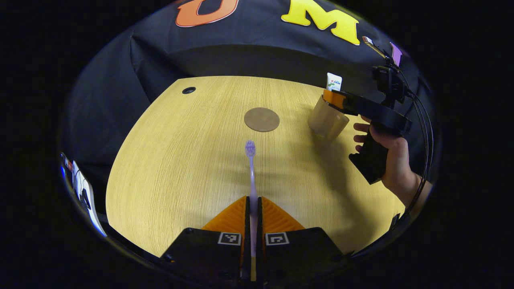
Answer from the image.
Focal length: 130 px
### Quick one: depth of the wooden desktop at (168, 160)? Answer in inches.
8.3

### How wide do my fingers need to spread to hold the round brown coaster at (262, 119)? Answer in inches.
3.5

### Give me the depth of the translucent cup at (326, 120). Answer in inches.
10.3

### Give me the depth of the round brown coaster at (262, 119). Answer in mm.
306

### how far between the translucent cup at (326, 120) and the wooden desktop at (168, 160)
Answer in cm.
35.9

